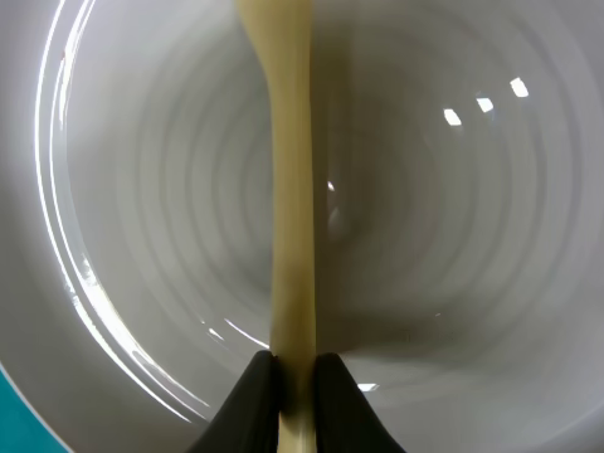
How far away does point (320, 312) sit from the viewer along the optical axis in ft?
0.332

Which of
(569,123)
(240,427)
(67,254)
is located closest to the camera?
(240,427)

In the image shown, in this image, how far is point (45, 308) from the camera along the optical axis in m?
0.104

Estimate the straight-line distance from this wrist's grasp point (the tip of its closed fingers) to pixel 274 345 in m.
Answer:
0.009

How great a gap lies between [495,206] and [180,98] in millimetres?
75

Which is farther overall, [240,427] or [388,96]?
[388,96]

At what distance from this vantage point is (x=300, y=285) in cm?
9.7

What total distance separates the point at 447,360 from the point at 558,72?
68mm

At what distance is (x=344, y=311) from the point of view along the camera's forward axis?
0.100 m

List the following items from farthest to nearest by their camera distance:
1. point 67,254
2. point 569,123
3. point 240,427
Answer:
1. point 67,254
2. point 569,123
3. point 240,427

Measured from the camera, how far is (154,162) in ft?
0.321

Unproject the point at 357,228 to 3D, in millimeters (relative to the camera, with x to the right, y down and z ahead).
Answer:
(13, 0, 96)

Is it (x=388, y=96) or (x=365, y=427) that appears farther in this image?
(x=388, y=96)

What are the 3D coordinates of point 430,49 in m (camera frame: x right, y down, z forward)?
(0.027, -0.037, 0.085)

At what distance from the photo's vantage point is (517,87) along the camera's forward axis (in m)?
0.084

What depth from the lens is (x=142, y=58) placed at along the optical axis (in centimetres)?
9.1

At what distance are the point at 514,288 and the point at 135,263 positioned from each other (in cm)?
9.3

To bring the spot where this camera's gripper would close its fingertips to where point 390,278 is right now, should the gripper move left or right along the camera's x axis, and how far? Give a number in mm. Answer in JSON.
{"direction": "right", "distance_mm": 23}

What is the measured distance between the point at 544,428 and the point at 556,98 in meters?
0.078

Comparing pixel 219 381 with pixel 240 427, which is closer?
pixel 240 427

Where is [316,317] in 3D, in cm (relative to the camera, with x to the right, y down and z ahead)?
(0.4, 2.3, 10.2)

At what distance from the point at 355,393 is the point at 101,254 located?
0.241 feet

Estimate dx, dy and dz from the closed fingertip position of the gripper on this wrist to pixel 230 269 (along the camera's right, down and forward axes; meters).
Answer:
(-0.016, -0.024, 0.008)

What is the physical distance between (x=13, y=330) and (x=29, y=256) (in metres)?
0.019

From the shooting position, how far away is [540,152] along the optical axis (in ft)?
0.284

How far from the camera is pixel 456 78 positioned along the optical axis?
3.36 inches
